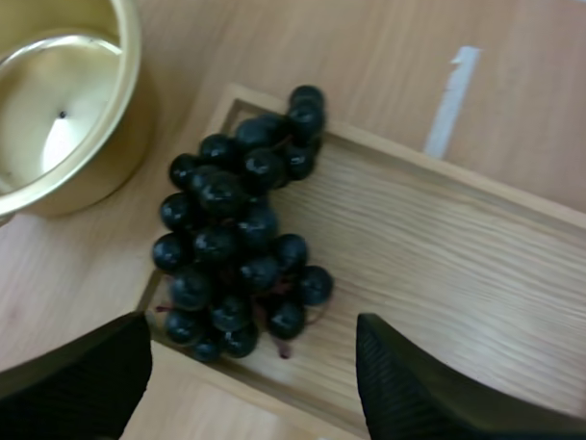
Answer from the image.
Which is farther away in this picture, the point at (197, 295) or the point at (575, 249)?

The point at (575, 249).

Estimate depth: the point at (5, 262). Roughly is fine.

24 cm.

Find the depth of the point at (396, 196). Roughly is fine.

22 cm.

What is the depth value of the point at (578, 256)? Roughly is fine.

21 cm.

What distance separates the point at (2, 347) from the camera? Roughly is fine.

23 cm.

